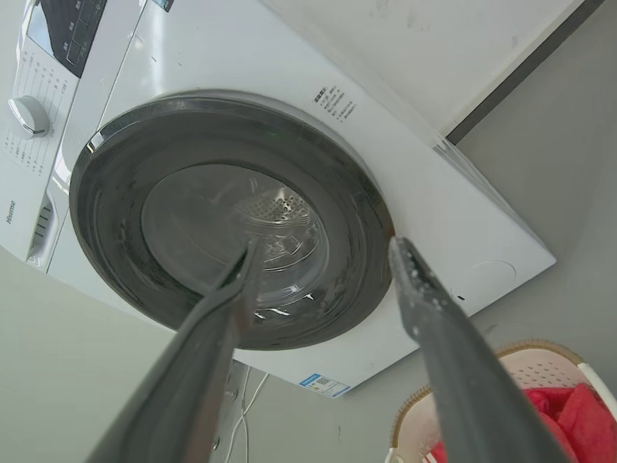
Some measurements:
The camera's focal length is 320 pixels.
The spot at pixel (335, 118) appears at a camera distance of 40.1 centimeters.
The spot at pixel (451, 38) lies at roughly 86.6 centimeters from the camera.
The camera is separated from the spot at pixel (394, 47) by 89.2 centimeters.
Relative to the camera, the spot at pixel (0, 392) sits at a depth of 94.6 centimeters.
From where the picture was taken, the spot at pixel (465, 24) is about 84.2 centimeters away.
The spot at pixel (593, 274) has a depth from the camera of 50.2 centimeters.
